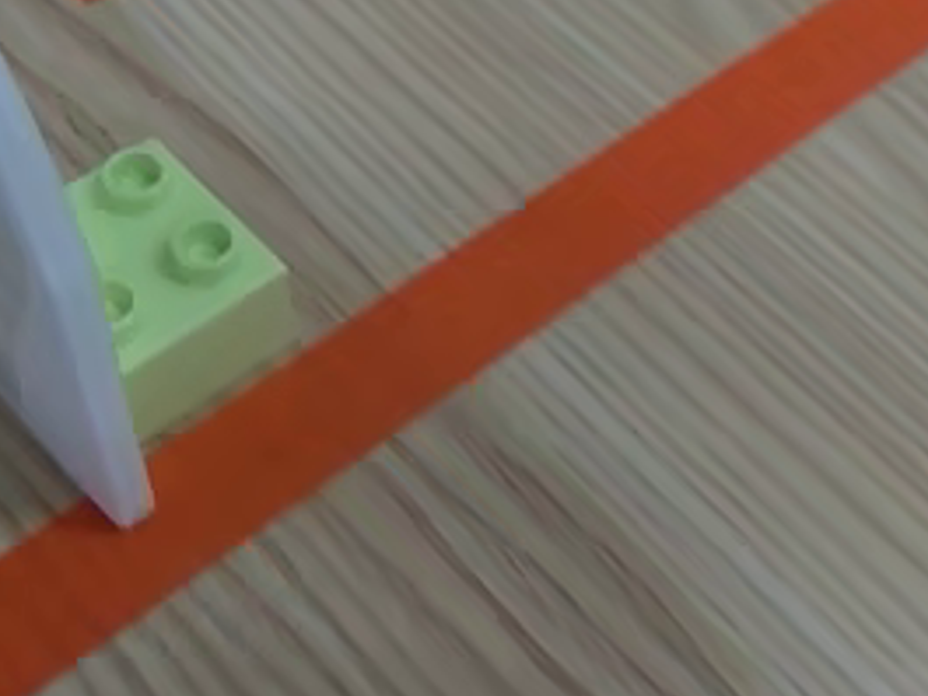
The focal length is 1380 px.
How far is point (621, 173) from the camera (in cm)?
22.5
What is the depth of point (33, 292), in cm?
14.8
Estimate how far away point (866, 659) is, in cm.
18.6
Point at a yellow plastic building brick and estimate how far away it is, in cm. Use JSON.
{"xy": [194, 288], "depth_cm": 19.1}
